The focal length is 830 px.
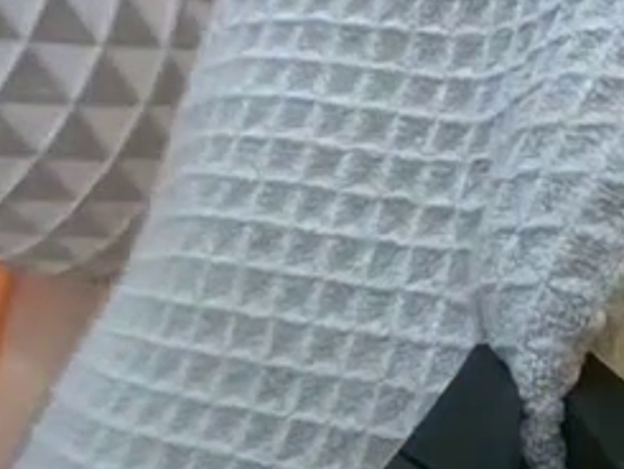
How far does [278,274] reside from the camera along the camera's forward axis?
0.138 m

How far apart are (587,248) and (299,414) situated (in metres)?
0.054

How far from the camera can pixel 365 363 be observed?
127 millimetres

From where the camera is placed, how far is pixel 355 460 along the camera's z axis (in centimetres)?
12.2

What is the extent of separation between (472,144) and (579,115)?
24 mm

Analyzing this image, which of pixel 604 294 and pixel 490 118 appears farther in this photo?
pixel 490 118

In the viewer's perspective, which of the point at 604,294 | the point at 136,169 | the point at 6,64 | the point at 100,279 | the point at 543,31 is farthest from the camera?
the point at 100,279

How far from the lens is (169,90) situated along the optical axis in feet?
0.847

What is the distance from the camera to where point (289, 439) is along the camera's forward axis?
5.06 inches

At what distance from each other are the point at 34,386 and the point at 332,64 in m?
0.225

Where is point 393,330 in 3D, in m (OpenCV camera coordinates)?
(0.013, 0.015, 0.127)

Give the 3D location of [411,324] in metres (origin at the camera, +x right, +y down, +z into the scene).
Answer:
(0.015, 0.014, 0.126)

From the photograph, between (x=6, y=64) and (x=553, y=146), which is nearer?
(x=553, y=146)

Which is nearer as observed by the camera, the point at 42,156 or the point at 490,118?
the point at 490,118

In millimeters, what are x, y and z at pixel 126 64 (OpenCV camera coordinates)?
(-51, -48, 248)

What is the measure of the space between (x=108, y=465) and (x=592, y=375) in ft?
0.284

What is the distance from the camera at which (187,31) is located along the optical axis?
26.2 cm

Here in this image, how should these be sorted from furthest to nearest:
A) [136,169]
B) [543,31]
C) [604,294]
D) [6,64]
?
[136,169] → [6,64] → [543,31] → [604,294]

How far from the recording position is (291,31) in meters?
0.151

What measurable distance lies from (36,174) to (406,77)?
0.142m

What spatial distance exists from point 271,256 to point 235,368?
19mm

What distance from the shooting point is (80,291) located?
32.6cm

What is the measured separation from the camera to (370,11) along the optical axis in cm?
14.4
